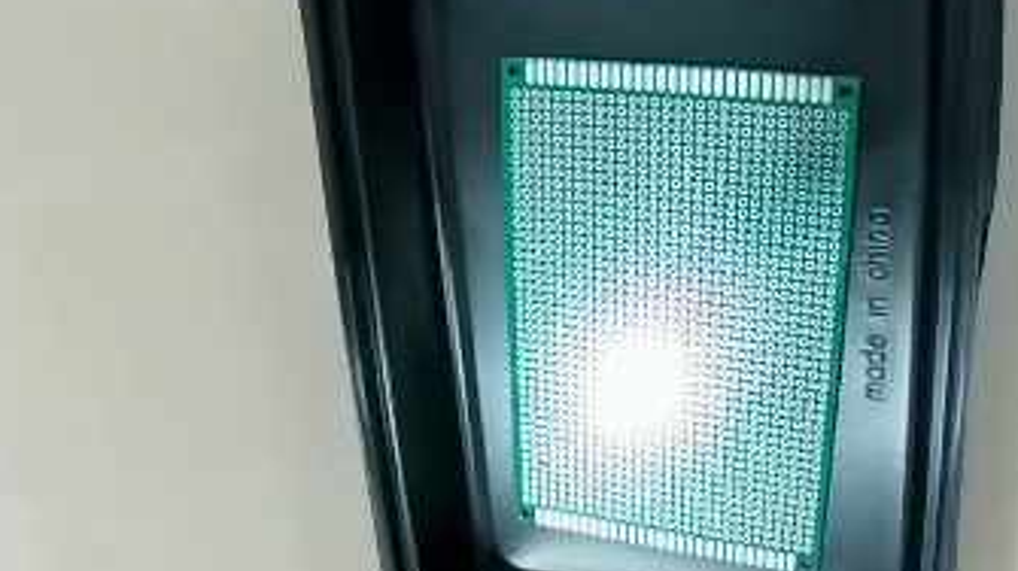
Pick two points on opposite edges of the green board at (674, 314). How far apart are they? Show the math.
Actual size ≈ 7.8 cm
Opposite edges: (510, 306), (841, 324)
Apparent size = √((841 - 510)² + (324 - 306)²) = 331 px
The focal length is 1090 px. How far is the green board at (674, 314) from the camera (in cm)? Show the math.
Depth = focal length × actual size / apparent size = 1090 × 7.8 / 331 = 25.7 cm
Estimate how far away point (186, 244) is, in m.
0.286
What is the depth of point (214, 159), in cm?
27.4
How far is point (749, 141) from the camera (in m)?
0.228
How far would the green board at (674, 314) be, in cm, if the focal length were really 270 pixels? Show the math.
Depth = focal length × actual size / apparent size = 270 × 7.8 / 331 = 6.4 cm
